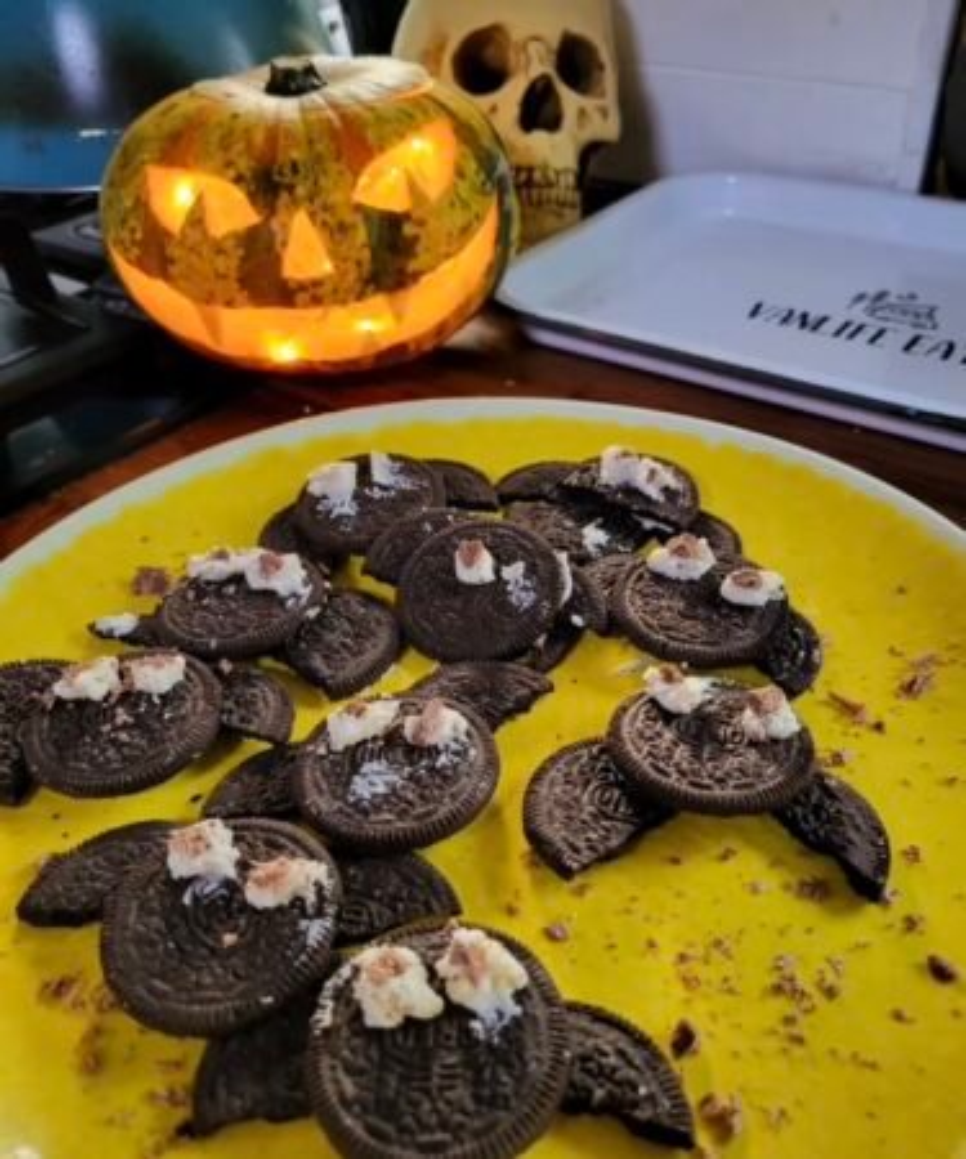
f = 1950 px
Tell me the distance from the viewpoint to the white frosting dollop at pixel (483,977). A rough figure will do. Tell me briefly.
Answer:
13 inches.
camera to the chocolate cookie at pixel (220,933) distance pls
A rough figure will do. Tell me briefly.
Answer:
It's 14 inches away.
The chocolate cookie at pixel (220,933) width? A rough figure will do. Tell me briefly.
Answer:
That'd be about 2 inches.
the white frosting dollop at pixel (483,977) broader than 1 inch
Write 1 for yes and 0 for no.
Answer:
0
